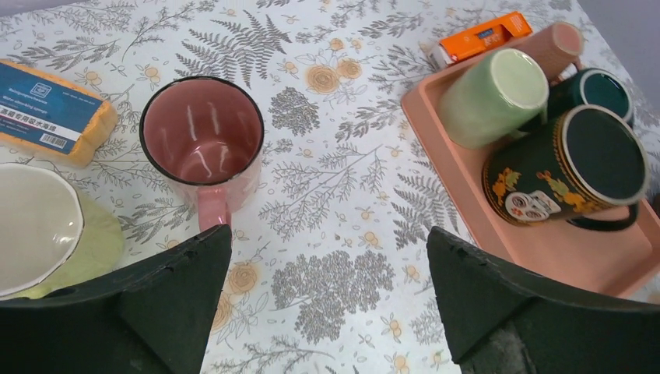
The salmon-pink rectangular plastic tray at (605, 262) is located 44.5 cm from the end effector's fingertips.
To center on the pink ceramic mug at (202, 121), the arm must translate left.
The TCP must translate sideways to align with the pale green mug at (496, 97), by 16.8 cm right.
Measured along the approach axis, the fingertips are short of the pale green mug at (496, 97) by 20.7 cm.
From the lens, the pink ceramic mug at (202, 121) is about 29.7 cm away.
